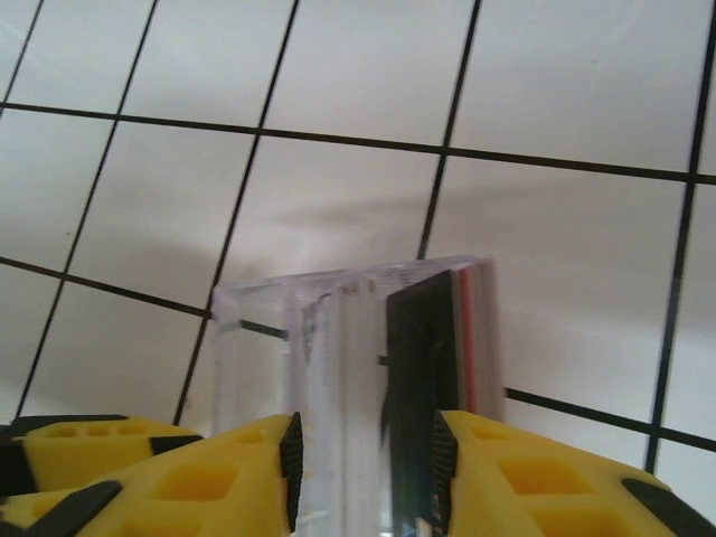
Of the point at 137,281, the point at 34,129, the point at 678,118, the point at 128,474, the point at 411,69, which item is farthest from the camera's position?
the point at 34,129

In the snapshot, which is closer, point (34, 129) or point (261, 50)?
point (261, 50)

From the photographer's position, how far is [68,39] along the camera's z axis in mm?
290

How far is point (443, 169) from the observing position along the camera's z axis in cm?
20.3

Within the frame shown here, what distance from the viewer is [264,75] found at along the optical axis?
0.241m

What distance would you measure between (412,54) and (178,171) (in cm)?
14.0

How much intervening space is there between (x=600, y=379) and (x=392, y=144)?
0.136 metres

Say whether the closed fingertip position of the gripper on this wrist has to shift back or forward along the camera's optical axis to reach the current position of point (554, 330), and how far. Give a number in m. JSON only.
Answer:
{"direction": "forward", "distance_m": 0.085}

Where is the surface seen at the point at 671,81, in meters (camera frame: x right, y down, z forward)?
(0.132, -0.081, 0.184)

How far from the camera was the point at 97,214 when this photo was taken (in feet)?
0.836

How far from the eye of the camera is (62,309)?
0.816ft

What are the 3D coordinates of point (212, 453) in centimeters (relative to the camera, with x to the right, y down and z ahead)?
(-2.4, 3.0, 7.2)

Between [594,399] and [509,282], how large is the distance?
0.182ft

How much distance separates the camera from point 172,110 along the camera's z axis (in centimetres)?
25.5

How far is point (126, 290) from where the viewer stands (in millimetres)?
239

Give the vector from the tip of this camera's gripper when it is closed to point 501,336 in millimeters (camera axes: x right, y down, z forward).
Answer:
(58, -8, 90)

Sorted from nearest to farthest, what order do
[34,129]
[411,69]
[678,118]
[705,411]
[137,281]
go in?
[705,411]
[678,118]
[411,69]
[137,281]
[34,129]

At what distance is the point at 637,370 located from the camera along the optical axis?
16.7 cm

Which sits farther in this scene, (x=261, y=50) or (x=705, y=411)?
(x=261, y=50)

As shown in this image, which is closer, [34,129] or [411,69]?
[411,69]

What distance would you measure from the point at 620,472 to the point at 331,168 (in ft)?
0.599

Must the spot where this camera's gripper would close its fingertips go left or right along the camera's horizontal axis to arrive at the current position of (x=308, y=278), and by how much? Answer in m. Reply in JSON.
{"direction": "left", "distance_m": 0.026}

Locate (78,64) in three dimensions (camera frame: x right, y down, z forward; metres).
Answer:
(-0.181, -0.135, 0.284)

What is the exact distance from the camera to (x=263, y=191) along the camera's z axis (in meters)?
0.227

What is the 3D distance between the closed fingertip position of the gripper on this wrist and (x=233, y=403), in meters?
0.135

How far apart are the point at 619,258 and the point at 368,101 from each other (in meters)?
0.136

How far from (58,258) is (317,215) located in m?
0.162
